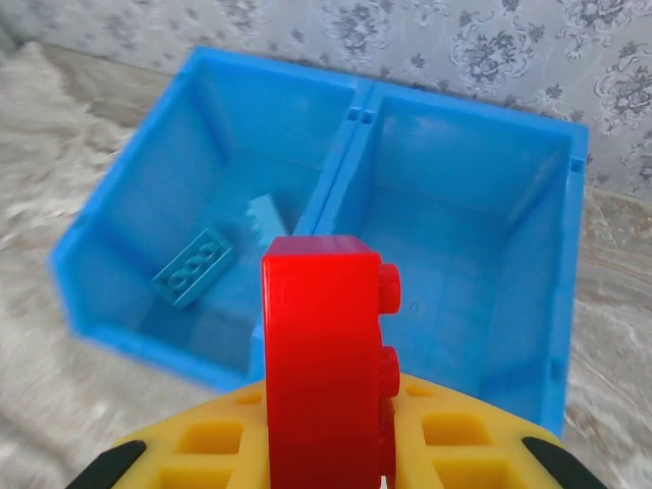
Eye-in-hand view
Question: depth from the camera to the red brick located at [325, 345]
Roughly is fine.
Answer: 6 cm

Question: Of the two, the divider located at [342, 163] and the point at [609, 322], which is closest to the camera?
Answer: The divider located at [342, 163]

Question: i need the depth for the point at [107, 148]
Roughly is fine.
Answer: 43 cm

